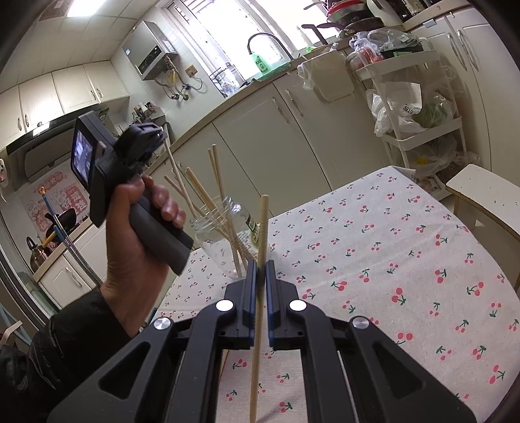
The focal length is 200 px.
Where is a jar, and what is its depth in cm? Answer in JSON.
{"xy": [210, 228], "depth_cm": 25.3}
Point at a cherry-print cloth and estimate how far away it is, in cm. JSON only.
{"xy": [374, 249], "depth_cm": 20.3}
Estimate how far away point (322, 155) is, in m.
0.904
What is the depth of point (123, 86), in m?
1.354
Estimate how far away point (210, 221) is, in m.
0.255
